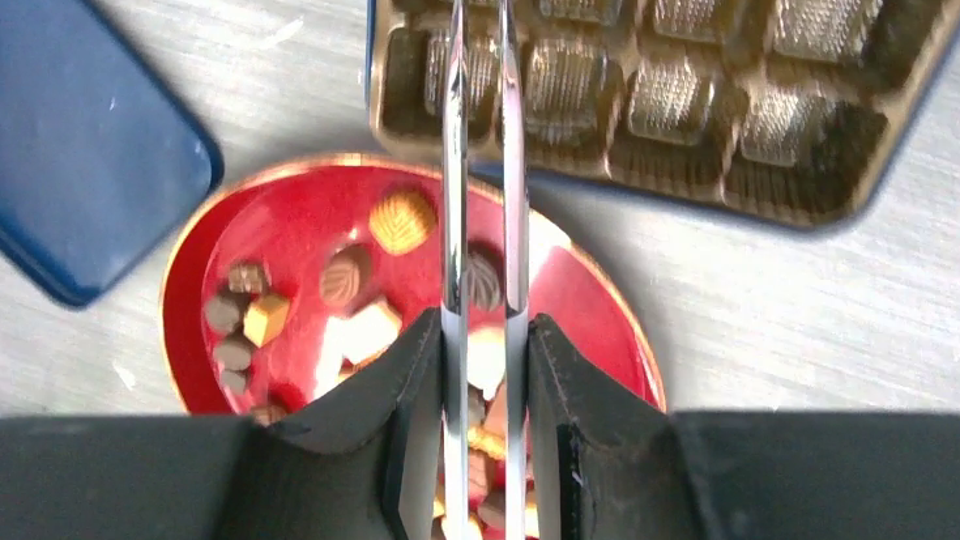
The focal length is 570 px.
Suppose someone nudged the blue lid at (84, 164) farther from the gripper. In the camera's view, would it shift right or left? left
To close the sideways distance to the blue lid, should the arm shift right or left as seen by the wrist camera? left
